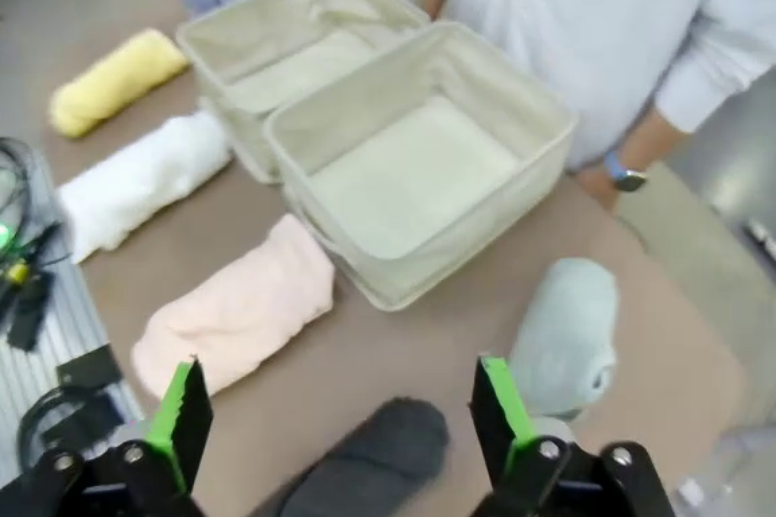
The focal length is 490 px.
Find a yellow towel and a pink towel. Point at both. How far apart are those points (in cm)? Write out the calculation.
Yellow towel: pixel (148, 59), depth ≈ 70.3 cm
Pink towel: pixel (244, 313), depth ≈ 47.3 cm
Offset across the image ≈ 40.9 cm
Depth offset = 70.3 − 47.3 = 23.0 cm
Total distance = √(offset across the image² + depth offset²) = √(40.9² + 23.0²) = 46.9 cm
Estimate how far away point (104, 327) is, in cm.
55.2
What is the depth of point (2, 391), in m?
0.661
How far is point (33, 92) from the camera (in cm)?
79.5
